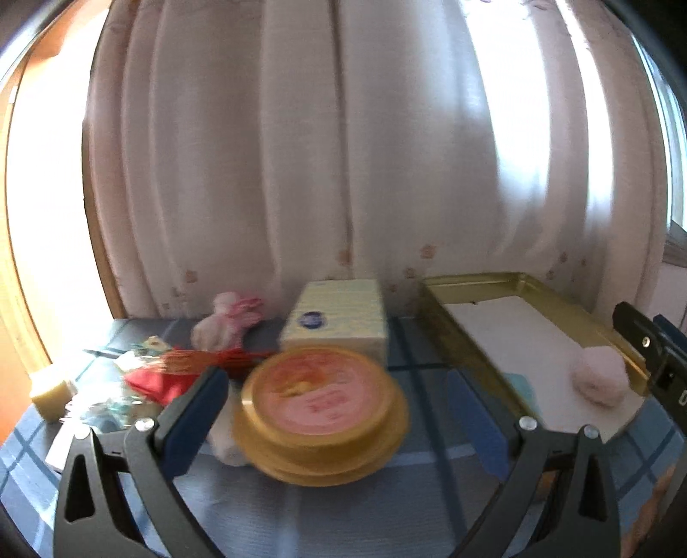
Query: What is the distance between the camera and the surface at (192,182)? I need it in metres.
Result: 0.249 metres
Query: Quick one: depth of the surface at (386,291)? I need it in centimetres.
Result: 34.5 centimetres
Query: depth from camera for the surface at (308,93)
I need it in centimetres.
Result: 21.8 centimetres
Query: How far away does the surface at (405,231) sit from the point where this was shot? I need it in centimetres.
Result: 30.3 centimetres
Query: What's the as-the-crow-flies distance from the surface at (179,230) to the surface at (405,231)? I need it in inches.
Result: 10.9 inches
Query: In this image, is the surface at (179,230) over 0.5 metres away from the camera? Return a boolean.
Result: False
